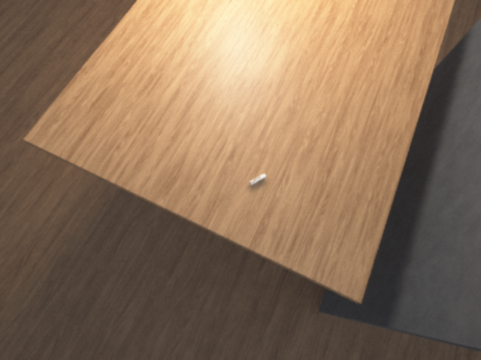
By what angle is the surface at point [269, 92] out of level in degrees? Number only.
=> 0
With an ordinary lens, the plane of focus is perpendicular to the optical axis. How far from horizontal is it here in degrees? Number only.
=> 20
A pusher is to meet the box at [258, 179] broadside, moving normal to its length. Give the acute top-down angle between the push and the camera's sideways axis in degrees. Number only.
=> 56
